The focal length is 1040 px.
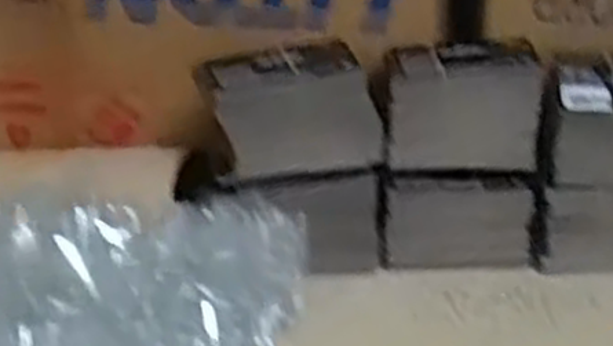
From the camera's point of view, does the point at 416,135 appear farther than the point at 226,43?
No

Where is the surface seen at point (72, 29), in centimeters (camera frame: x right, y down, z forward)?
(-16.8, -10.5, 78.4)

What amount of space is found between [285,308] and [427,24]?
0.23 meters

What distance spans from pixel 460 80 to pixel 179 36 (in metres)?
0.21

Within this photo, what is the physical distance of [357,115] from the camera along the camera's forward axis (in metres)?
0.69

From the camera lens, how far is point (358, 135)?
2.292 feet

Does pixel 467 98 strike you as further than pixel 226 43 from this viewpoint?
No

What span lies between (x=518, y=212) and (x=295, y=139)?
0.17 metres

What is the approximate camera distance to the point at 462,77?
0.68 metres

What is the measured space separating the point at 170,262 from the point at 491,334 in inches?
8.18

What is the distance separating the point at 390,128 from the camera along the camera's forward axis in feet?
2.29

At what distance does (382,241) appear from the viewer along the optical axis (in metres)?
0.73

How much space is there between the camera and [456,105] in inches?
27.15

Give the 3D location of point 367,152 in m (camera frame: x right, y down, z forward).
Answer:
(0.041, -0.014, 0.702)

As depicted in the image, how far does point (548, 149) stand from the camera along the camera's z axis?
27.20 inches

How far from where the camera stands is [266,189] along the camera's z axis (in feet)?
2.32

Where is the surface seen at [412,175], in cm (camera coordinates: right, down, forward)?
(7.2, 0.2, 71.3)

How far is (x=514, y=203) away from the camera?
721 mm

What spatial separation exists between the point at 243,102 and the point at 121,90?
0.16 m

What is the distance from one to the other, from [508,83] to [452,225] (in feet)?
0.37
